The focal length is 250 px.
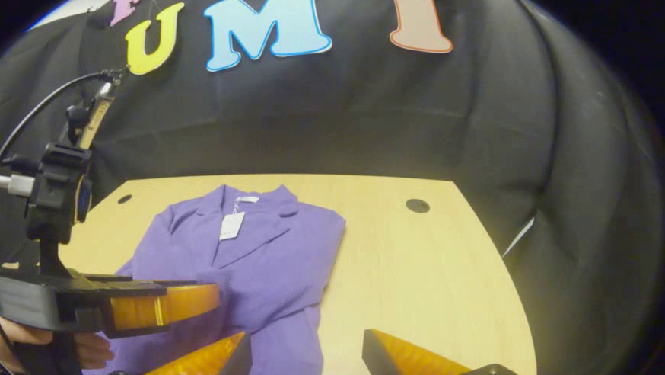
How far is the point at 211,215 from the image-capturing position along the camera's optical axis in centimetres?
46.6

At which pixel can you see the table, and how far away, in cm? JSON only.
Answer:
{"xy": [421, 290], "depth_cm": 30.9}

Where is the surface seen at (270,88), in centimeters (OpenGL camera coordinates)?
(-14.8, 29.5, -57.3)

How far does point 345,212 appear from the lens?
49.0 centimetres

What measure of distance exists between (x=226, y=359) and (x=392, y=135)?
0.613 metres

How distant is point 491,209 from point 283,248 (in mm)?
605

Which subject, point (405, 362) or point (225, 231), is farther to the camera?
point (225, 231)

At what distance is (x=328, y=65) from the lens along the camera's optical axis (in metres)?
0.530

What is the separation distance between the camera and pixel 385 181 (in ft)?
2.031

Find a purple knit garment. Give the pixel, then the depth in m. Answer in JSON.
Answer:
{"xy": [268, 267], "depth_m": 0.336}

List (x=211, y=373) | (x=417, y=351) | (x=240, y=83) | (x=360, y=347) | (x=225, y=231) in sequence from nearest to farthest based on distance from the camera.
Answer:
(x=211, y=373)
(x=417, y=351)
(x=360, y=347)
(x=225, y=231)
(x=240, y=83)

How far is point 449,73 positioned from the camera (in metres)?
0.505

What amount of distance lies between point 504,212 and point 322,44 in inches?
27.72

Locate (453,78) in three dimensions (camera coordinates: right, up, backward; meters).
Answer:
(0.309, 0.323, -0.510)

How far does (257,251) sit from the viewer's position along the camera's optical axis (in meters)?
0.375

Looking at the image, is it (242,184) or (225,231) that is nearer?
(225,231)

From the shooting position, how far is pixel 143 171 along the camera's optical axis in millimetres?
745

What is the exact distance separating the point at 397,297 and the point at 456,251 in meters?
0.161

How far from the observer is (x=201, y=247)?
379 millimetres
